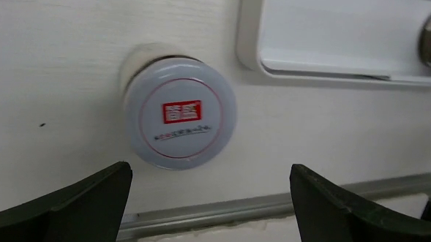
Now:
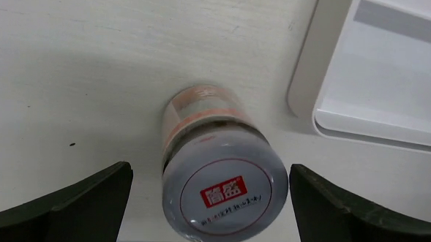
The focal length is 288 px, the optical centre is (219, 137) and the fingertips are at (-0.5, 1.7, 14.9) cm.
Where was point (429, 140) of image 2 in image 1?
[362, 72]
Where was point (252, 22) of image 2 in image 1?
out of view
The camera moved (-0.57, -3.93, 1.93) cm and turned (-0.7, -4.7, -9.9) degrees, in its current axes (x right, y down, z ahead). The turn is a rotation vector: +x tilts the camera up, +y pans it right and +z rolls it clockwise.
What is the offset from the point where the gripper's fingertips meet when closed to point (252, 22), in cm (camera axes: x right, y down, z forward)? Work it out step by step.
Match in image 1: out of view, so can't triangulate
Estimated depth ≈ 19.5 cm
Right of the camera = (x − centre x) × depth / focal length = (252 − 219) × 19.5 / 288 = 2.2 cm
Down from the camera = (y − centre y) × depth / focal length = (22 − 137) × 19.5 / 288 = -7.8 cm
From the fingertips = (right, down, depth) − fingertips = (2.2, -7.8, 19.5) − (-0.5, 1.7, 14.9) = (2.7, -9.5, 4.6) cm
Between the fingers? no
